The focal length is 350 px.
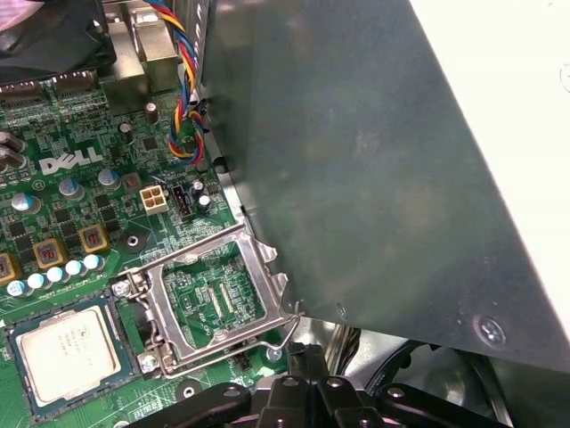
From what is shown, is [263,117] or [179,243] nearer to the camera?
[263,117]

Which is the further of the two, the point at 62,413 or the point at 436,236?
the point at 62,413

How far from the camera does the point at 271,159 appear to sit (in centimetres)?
13.1

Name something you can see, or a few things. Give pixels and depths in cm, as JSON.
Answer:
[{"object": "green mobo", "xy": [179, 242], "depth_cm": 17.3}]

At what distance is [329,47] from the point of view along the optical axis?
2.98 inches

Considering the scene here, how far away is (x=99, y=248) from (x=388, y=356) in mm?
164

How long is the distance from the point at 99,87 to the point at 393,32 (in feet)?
0.55

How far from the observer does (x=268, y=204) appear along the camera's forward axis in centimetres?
15.3

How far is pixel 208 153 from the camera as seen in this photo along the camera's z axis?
19.0 cm

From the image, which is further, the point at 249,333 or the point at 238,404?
the point at 249,333

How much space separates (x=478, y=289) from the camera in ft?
0.20

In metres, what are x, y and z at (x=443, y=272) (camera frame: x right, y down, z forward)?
(0.030, 0.010, 0.068)

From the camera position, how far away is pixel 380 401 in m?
0.10

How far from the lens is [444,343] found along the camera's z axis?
0.244 ft

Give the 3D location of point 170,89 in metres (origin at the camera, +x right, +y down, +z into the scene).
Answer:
(-0.061, -0.069, 0.187)

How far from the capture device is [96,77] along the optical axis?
17.1cm

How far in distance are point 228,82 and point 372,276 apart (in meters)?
0.10
